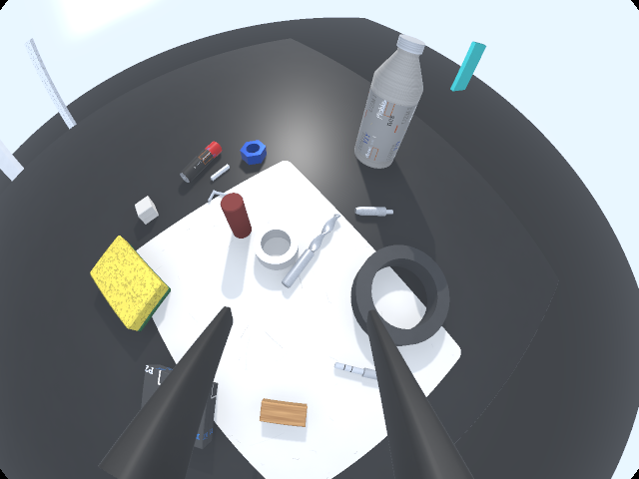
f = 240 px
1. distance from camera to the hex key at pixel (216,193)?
295 millimetres
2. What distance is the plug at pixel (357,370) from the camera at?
212 millimetres
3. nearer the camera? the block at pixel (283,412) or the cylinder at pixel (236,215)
the block
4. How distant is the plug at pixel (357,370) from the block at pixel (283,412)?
82 millimetres
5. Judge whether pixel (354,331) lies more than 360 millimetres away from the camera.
no
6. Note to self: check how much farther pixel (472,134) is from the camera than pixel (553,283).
1698 millimetres
